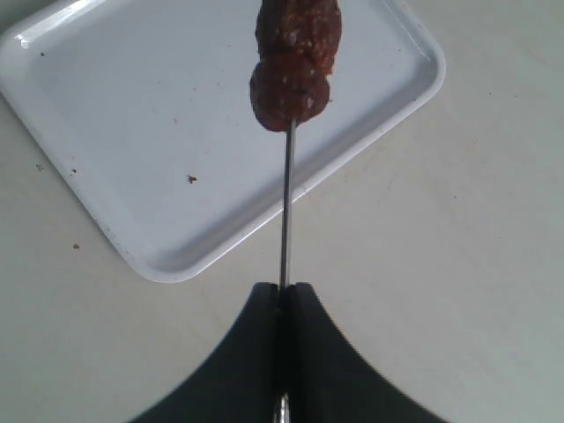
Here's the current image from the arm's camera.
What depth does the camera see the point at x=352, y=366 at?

7.8 centimetres

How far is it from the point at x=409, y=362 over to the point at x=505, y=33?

25.5 centimetres

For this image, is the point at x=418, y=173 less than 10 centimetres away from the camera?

Nope

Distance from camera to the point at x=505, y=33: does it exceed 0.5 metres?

Nope

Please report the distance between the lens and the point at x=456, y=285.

29.8 centimetres

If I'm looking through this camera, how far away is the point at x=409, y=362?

28.5 centimetres

